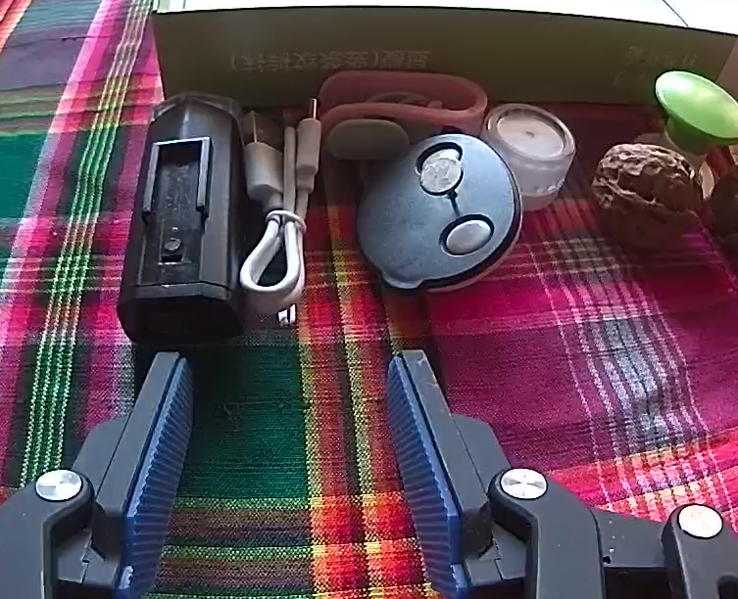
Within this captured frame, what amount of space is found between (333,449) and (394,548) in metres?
0.024

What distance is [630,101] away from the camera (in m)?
0.198

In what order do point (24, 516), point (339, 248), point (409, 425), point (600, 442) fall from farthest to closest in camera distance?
point (339, 248), point (600, 442), point (409, 425), point (24, 516)

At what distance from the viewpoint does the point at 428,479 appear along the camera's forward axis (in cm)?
9.0

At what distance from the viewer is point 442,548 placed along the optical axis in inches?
3.17

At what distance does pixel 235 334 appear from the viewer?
0.129 metres

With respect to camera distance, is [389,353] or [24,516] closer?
[24,516]

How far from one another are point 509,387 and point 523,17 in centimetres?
10.8

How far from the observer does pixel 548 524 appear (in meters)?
0.076

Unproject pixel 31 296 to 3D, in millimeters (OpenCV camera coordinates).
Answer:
(-83, 1, 134)

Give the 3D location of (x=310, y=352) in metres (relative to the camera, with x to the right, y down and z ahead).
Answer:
(-0.013, 0.012, 0.135)

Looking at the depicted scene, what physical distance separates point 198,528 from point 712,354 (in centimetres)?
13.2

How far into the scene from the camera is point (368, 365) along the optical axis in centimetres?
13.4

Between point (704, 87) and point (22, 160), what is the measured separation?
0.710ft

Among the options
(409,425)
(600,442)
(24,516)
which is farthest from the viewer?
(600,442)

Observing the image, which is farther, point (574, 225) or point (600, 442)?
point (574, 225)

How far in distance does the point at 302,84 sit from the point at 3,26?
0.144 meters

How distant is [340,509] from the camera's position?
0.116m

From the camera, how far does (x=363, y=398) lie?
0.425 ft

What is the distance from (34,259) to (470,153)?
0.116 m

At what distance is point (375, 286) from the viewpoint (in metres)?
0.146

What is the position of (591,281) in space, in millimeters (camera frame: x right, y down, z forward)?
(59, -3, 153)

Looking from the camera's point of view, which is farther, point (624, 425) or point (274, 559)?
point (624, 425)
